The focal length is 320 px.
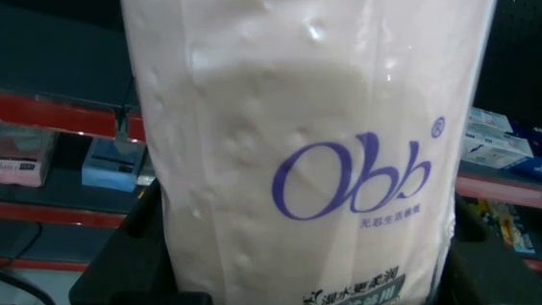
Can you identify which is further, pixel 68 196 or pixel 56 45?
pixel 68 196

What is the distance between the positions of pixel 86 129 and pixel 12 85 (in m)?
0.093

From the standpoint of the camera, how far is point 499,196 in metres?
0.566

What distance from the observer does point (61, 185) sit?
712 mm

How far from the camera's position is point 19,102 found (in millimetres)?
374

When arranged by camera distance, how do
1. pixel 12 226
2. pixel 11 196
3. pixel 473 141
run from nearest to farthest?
1. pixel 473 141
2. pixel 11 196
3. pixel 12 226

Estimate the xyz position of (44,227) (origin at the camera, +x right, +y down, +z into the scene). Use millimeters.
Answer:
(-721, 239, 987)

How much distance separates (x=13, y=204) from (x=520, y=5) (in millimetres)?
1095

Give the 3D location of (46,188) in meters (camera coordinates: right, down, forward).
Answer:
(-0.506, 0.080, 0.700)

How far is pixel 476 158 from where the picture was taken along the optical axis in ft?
1.734

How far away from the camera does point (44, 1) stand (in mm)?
439

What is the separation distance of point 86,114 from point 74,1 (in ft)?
0.616

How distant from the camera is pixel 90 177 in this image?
719mm

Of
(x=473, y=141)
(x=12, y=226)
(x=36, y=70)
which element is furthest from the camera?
(x=12, y=226)

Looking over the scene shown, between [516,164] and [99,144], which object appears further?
[99,144]

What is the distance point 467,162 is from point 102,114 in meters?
0.569

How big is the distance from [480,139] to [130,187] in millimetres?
716

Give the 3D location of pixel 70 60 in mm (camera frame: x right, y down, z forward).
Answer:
(-264, -122, 412)

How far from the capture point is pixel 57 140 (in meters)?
0.748

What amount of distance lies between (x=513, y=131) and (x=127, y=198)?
801mm

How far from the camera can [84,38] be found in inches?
17.14

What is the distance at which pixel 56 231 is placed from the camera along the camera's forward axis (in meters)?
0.993
